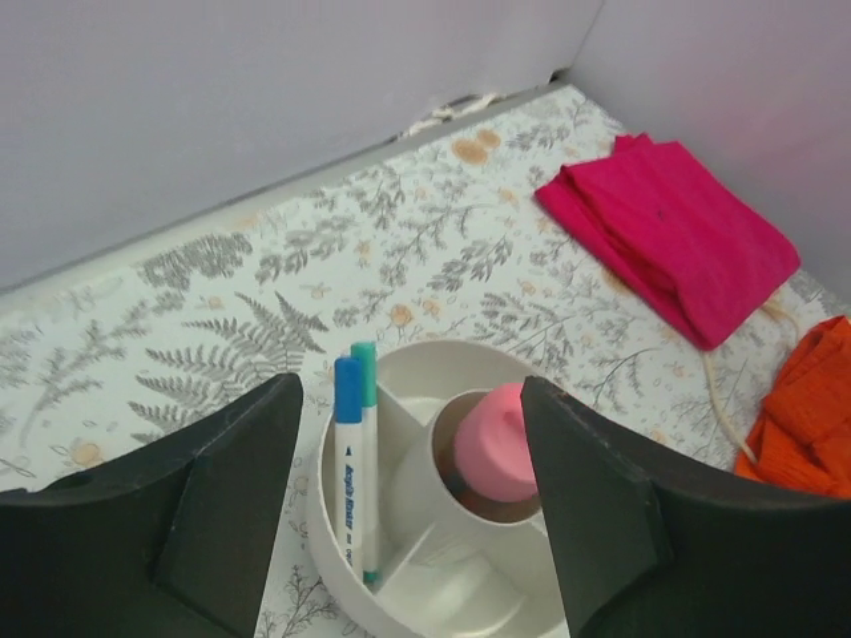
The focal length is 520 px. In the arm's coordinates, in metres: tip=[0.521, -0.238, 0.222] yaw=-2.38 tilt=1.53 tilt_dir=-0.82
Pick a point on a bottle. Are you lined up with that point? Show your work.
Bottle: pixel (486, 471)
Going straight down, the gripper lands at: (343, 513)
Offset right in the picture ≈ 0.045 m
Offset up in the picture ≈ 0.000 m
Picture right, in the arm's axes = (cos(yaw), sin(yaw)) = (cos(-2.38), sin(-2.38)) = (-0.724, -0.690)
Picture up, in the arm's axes = (-sin(yaw), cos(yaw)) = (0.690, -0.724)
Move = offset right × picture right + offset up × picture up = 0.045 × (-0.724, -0.690) + 0.000 × (0.690, -0.724) = (-0.033, -0.031) m
Target = tip + move = (0.521, -0.238) + (-0.033, -0.031) = (0.488, -0.269) m
Distance to move = √((-0.033)² + (-0.031)²) = 0.045 m
Lined up (within 0.02 m)? 0.045 ≥ 0.02, so no
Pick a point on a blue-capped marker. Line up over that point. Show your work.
Blue-capped marker: pixel (347, 366)
Going straight down, the gripper lands at: (343, 513)
Offset right in the picture ≈ -0.009 m
Offset up in the picture ≈ 0.054 m
Picture right, in the arm's axes = (cos(yaw), sin(yaw)) = (cos(-2.38), sin(-2.38)) = (-0.724, -0.690)
Picture up, in the arm's axes = (-sin(yaw), cos(yaw)) = (0.690, -0.724)
Move = offset right × picture right + offset up × picture up = -0.009 × (-0.724, -0.690) + 0.054 × (0.690, -0.724) = (0.044, -0.033) m
Target = tip + move = (0.521, -0.238) + (0.044, -0.033) = (0.565, -0.271) m
Distance to move = √(0.044² + (-0.033)²) = 0.055 m
Lined up before moving (within 0.02 m)? 0.055 ≥ 0.02, so no
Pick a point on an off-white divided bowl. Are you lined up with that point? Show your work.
Off-white divided bowl: pixel (427, 601)
Going straight down, the gripper lands at: (343, 513)
Offset right in the picture ≈ 0.049 m
Offset up in the picture ≈ -0.030 m
Picture right, in the arm's axes = (cos(yaw), sin(yaw)) = (cos(-2.38), sin(-2.38)) = (-0.724, -0.690)
Picture up, in the arm's axes = (-sin(yaw), cos(yaw)) = (0.690, -0.724)
Move = offset right × picture right + offset up × picture up = 0.049 × (-0.724, -0.690) + (-0.030) × (0.690, -0.724) = (-0.056, -0.012) m
Target = tip + move = (0.521, -0.238) + (-0.056, -0.012) = (0.465, -0.250) m
Distance to move = √((-0.056)² + (-0.012)²) = 0.057 m
Lined up (within 0.02 m)? 0.057 ≥ 0.02, so no
